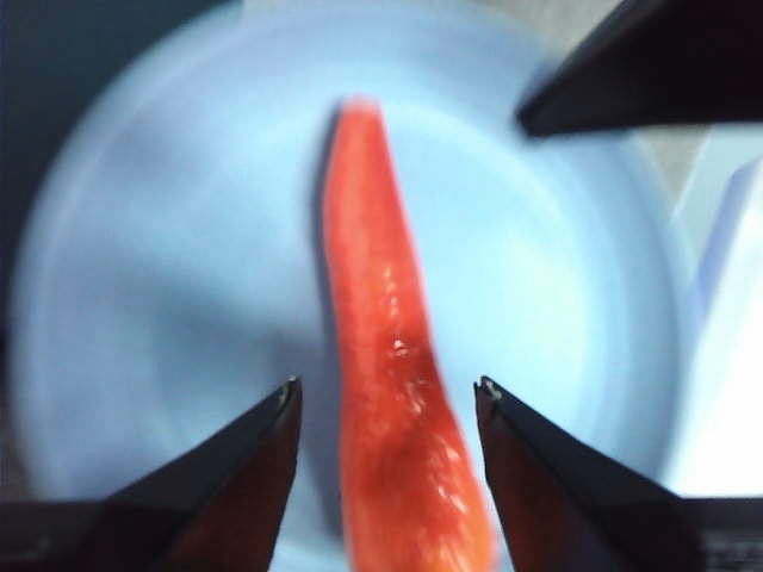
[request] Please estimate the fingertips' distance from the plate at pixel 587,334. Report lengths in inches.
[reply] 4.7
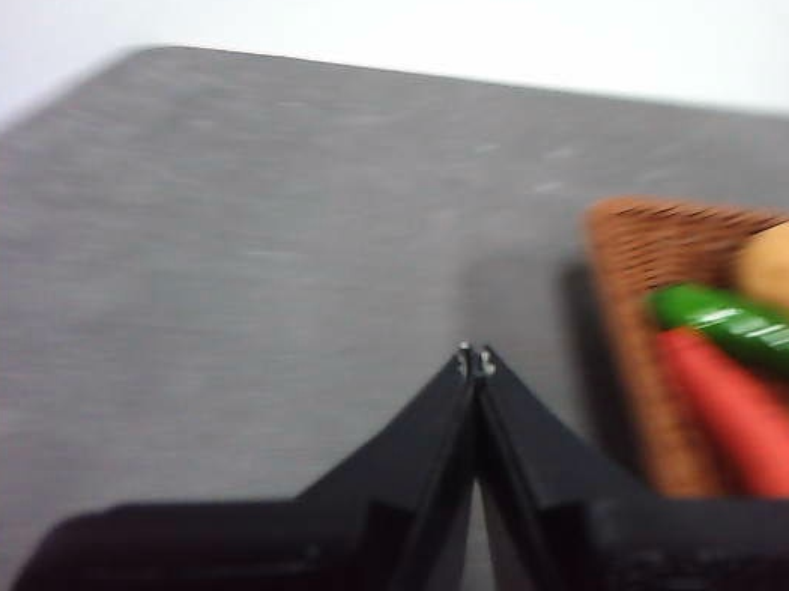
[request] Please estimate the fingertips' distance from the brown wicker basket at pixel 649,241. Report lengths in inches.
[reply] 10.9
